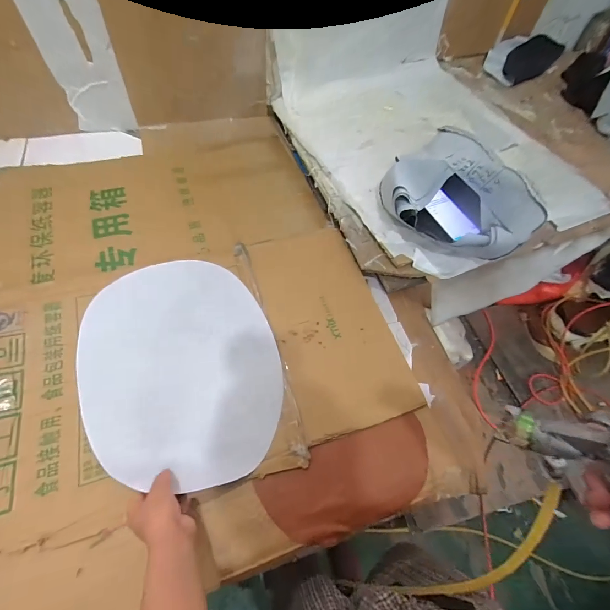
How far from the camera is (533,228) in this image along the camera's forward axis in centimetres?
65.7

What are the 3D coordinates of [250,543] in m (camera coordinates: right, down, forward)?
(-0.080, 0.348, 0.489)

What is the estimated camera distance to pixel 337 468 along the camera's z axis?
55.6 centimetres

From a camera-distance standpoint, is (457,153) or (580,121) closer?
(457,153)

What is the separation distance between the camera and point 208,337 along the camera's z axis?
62.9 cm

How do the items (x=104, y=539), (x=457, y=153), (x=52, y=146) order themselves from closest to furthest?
(x=104, y=539)
(x=457, y=153)
(x=52, y=146)

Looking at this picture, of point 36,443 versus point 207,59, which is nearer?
point 36,443

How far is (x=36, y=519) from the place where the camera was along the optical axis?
0.478m

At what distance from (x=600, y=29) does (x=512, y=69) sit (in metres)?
0.480

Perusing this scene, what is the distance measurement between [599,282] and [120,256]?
162.3 centimetres

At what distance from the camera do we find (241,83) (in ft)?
3.301

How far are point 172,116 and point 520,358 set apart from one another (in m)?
1.613

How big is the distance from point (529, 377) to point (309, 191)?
1.115m

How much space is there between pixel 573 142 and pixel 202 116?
3.544ft

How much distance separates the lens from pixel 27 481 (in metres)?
0.499

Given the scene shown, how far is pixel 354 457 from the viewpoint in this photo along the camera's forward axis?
22.32 inches

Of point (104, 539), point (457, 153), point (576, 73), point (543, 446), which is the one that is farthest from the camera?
point (576, 73)

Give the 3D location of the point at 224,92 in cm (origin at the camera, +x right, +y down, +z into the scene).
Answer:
(-24.4, -64.2, 101.2)

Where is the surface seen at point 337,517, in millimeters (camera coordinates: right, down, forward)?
(52, 335, 527)

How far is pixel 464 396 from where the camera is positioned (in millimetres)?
678

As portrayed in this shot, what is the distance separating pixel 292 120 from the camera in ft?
3.125

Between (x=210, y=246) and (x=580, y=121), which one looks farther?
(x=580, y=121)

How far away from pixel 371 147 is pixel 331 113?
187 millimetres
